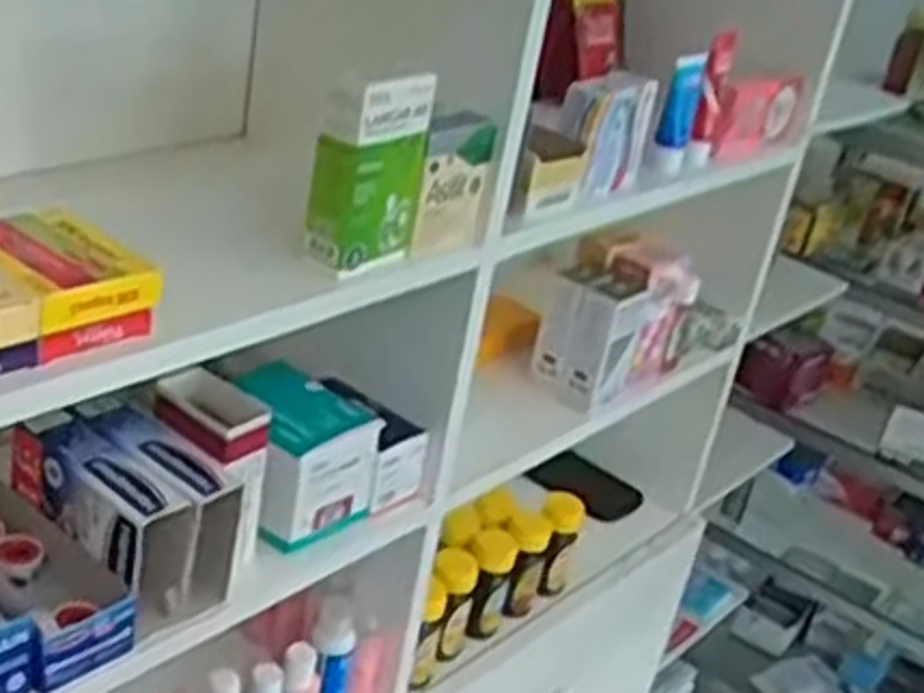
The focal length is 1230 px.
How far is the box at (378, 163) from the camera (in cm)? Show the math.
Edges: (381, 78), (352, 275)
Physical size ~ 12.4 cm
Apparent size = sqrt((381 - 352)**2 + (275 - 78)**2) = 199 px
Distance = focal length * physical size / apparent size = 1230 * 12.4 / 199 = 76.6 cm
